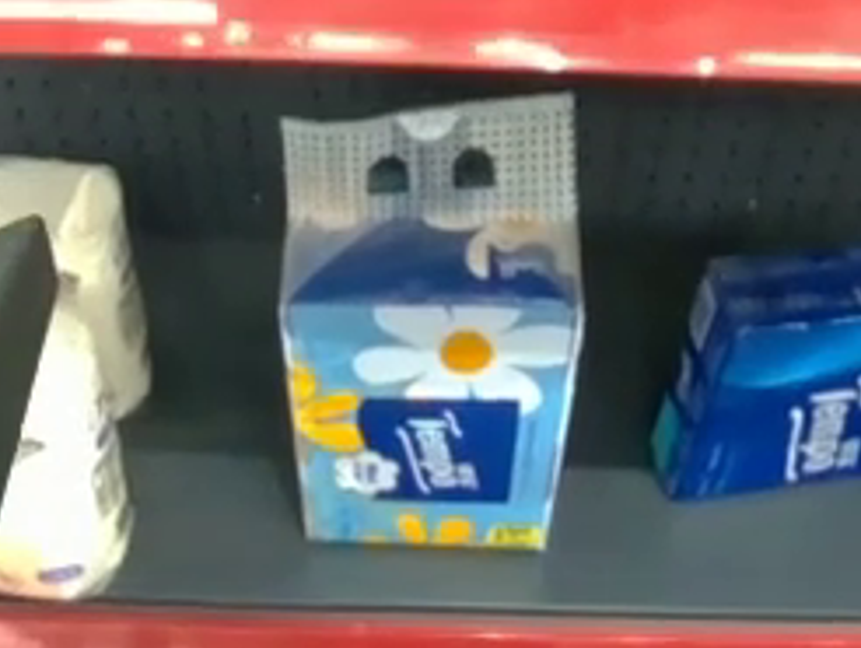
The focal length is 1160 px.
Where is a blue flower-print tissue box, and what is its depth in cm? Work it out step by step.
Pixel: (435, 190)
Endpoints: (281, 322), (579, 322)
Size in the image = 579 − 281 = 298 px
Real size ≈ 13.0 cm
Distance = focal length × real size / size in the image = 1160 × 13.0 / 298 = 50.6 cm
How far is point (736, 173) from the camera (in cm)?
76.0
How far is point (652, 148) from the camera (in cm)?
74.7
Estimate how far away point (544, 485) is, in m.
0.589
